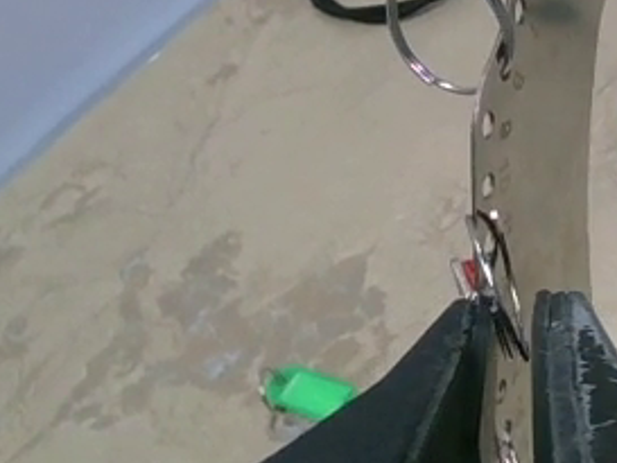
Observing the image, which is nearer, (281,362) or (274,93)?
(281,362)

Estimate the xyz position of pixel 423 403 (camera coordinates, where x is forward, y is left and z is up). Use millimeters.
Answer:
(101, -12, -18)

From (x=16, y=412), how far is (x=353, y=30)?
12.15 inches

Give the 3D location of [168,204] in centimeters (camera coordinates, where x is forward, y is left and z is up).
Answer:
(62.7, 7.9, 1.7)

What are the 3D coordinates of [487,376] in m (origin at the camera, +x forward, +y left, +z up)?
(0.131, -0.024, -0.019)

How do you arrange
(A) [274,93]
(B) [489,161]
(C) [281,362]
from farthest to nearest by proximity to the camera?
(A) [274,93]
(C) [281,362]
(B) [489,161]

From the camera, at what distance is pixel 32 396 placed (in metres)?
0.567

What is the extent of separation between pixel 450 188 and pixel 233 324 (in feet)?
0.447

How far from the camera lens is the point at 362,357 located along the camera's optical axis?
0.498 metres

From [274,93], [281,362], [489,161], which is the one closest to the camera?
[489,161]

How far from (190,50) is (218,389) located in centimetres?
29.3

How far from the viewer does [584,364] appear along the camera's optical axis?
11.0 centimetres

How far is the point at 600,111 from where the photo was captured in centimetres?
54.1

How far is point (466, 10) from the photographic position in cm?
64.4

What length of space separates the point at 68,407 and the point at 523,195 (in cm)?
43.7

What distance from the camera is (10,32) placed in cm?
70.5

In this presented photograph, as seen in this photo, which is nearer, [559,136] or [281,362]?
[559,136]

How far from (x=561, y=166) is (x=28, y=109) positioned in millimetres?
620

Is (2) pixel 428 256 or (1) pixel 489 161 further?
(2) pixel 428 256

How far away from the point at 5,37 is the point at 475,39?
1.022 ft

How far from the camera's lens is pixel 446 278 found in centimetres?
50.9

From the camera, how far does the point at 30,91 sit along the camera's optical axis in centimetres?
72.8

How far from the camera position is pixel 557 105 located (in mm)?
156
